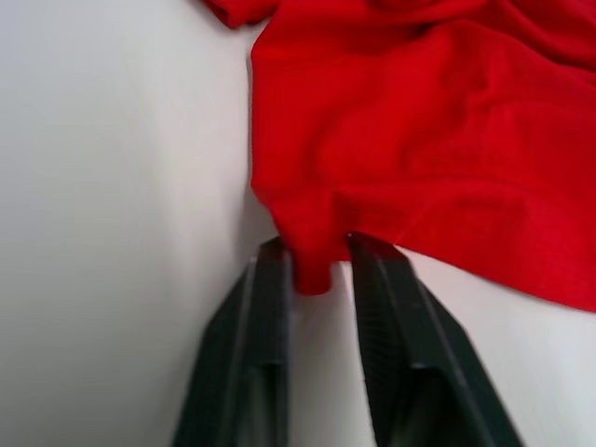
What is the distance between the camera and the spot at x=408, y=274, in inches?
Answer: 2.9 inches, roughly.
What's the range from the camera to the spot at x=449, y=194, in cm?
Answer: The camera is 11.2 centimetres from the spot at x=449, y=194.
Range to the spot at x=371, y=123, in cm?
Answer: About 12.0 centimetres.
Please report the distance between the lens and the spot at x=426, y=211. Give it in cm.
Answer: Close to 10.9 centimetres.
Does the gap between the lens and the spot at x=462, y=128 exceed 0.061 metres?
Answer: yes
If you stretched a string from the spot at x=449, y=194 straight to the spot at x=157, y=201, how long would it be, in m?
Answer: I get 0.086 metres.
